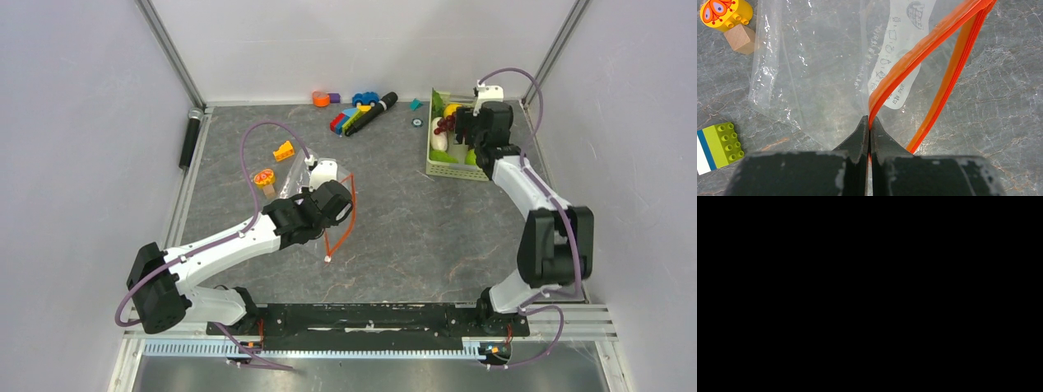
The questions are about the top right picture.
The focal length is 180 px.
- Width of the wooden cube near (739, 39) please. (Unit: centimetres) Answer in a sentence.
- The wooden cube near (739, 39) is roughly 4.0 centimetres across.
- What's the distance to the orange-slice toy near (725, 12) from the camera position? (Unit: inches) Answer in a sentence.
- The range from the camera to the orange-slice toy near (725, 12) is 10.1 inches.
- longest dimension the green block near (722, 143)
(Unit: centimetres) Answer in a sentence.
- Measured end to end, the green block near (722, 143) is approximately 6.2 centimetres.
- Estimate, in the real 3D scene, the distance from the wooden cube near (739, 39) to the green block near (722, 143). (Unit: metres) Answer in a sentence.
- Taking depth into account, the wooden cube near (739, 39) and the green block near (722, 143) are 0.158 metres apart.
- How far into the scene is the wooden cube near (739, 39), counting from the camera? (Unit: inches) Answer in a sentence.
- Relative to the camera, the wooden cube near (739, 39) sits at a depth of 10.2 inches.
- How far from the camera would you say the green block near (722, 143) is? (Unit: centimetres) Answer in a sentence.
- The green block near (722, 143) is at a depth of 26.3 centimetres.
